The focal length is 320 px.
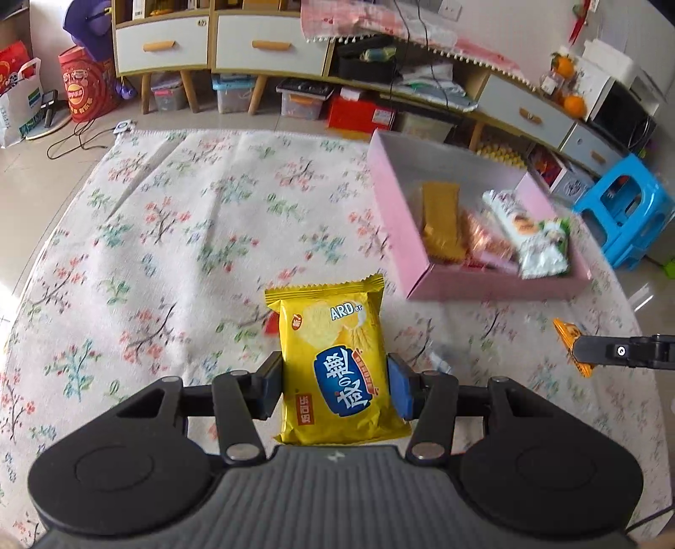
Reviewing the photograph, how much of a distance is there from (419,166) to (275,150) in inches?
6.95

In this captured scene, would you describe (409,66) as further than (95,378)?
Yes

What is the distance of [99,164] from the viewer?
0.280 meters

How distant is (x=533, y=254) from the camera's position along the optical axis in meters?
0.242

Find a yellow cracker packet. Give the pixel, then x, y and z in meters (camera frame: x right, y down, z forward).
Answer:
(338, 367), at (0.002, 0.035, 0.136)

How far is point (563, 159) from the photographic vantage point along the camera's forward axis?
3.544 feet

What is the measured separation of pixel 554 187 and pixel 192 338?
1.539 meters

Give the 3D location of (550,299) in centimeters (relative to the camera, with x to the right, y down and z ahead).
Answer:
(24.8, 1.4, 30.0)

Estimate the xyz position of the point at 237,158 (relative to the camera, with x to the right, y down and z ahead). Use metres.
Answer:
(-0.107, -0.141, 0.313)

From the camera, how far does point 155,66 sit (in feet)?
2.427

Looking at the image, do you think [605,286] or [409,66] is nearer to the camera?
[605,286]

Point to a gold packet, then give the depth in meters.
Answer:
[441, 219], 0.259 meters

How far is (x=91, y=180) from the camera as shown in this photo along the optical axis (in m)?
0.261

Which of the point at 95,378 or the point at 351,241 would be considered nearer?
the point at 95,378

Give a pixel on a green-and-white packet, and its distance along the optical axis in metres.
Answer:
(544, 247), 0.240 metres

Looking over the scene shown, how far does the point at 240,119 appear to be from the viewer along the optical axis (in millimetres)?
964

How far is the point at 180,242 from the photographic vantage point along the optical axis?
241 mm

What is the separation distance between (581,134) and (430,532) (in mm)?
1523

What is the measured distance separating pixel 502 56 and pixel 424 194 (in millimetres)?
1043

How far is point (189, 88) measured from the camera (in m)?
0.866

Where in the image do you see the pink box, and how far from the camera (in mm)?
(422, 236), 253 mm

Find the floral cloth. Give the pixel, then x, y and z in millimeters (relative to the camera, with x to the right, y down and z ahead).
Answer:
(169, 236), at (-143, -44, 243)
